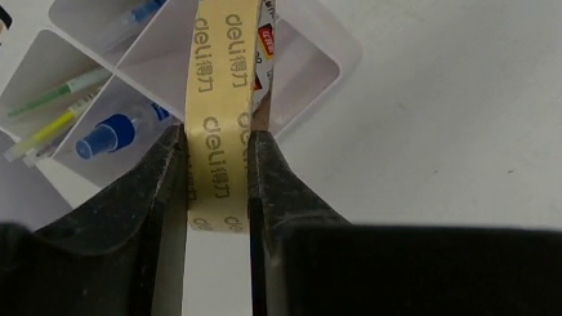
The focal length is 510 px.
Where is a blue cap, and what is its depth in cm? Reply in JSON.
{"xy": [114, 134], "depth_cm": 33.4}
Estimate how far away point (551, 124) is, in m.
0.323
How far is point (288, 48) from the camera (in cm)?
38.4
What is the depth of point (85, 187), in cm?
51.5
